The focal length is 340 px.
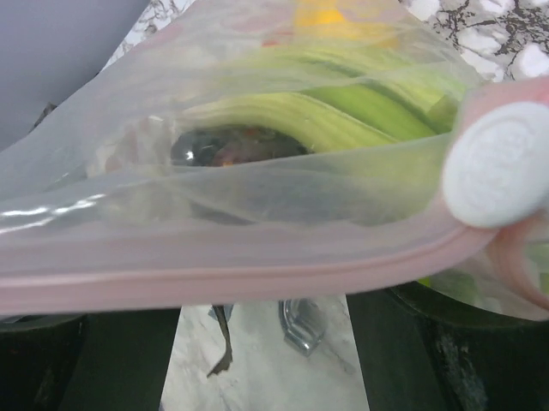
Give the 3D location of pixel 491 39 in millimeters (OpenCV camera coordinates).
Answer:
(131, -102, 203)

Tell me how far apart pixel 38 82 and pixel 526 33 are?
0.567 metres

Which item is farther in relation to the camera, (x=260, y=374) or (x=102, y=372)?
(x=260, y=374)

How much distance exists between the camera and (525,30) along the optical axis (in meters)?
0.194

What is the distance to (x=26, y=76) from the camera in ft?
1.517

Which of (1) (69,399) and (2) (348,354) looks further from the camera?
(2) (348,354)

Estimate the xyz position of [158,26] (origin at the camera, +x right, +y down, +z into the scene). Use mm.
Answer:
(-140, -214, 393)

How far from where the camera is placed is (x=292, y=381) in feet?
0.764

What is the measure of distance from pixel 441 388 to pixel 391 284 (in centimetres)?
3.3

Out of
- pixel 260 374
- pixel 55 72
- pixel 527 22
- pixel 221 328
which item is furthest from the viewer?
pixel 55 72

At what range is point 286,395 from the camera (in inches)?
9.18

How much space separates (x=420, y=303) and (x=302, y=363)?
174 millimetres

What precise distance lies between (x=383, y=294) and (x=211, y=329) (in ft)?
0.709

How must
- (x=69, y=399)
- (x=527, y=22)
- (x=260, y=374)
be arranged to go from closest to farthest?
(x=69, y=399) → (x=527, y=22) → (x=260, y=374)

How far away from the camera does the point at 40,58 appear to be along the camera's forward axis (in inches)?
17.86

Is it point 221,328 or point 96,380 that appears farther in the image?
point 221,328

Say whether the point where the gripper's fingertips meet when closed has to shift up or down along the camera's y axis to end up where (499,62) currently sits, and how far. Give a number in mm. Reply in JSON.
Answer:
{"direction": "up", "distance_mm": 106}

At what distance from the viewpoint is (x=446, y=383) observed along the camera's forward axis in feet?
0.201

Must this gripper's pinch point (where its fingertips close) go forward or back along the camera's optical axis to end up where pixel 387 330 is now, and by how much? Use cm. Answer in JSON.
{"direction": "back", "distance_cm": 6.0}

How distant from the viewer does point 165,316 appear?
0.396 feet

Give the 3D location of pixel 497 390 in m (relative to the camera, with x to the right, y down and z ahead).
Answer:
(0.033, 0.028, 0.050)

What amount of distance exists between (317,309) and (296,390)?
2.28 inches

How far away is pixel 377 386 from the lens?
10.0 cm

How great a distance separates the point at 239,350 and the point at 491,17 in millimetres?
284

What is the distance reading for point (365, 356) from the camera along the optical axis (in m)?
0.112

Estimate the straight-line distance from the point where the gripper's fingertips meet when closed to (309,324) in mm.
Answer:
108

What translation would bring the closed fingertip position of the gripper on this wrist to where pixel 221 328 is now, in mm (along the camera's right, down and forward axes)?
(-38, 78, 121)
